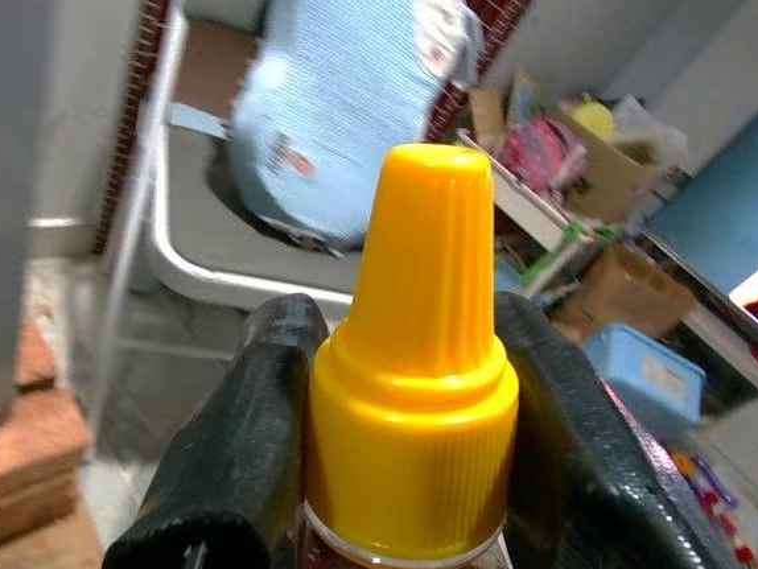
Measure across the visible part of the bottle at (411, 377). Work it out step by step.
Actual size ≈ 2.7 cm
Edges: (310, 377), (515, 377)
Size in pixels = 515 - 310 = 205 px
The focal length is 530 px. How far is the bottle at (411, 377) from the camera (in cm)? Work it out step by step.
Depth = focal length × actual size / size in pixels = 530 × 2.7 / 205 = 7.0 cm
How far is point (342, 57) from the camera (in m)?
0.704
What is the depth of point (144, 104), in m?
0.869
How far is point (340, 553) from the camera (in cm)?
7.0
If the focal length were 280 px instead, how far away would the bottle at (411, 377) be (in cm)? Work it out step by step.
Depth = focal length × actual size / size in pixels = 280 × 2.7 / 205 = 3.7 cm
